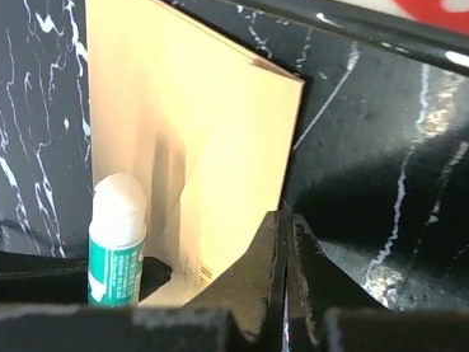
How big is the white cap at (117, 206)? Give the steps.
True size ≈ 2.5 cm
Edges: (117, 174), (117, 247)
Size in the image = 247 - 174 = 73 px
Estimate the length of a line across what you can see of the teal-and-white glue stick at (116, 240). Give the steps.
True size ≈ 1.8 cm
Edges: (89, 239), (143, 241)
Size in the image = sqrt((143 - 89)^2 + (241 - 239)^2) = 54 px
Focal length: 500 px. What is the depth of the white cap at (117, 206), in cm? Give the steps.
Depth = focal length * true size / size in the image = 500 * 2.5 / 73 = 17.1 cm
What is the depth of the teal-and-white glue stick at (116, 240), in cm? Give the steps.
Depth = focal length * true size / size in the image = 500 * 1.8 / 54 = 16.7 cm
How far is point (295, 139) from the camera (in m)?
0.141
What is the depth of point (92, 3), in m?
0.189
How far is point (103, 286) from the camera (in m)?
0.180
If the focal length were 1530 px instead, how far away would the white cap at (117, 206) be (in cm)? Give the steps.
Depth = focal length * true size / size in the image = 1530 * 2.5 / 73 = 52.4 cm
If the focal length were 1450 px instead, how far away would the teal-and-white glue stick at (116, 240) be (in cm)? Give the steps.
Depth = focal length * true size / size in the image = 1450 * 1.8 / 54 = 48.3 cm
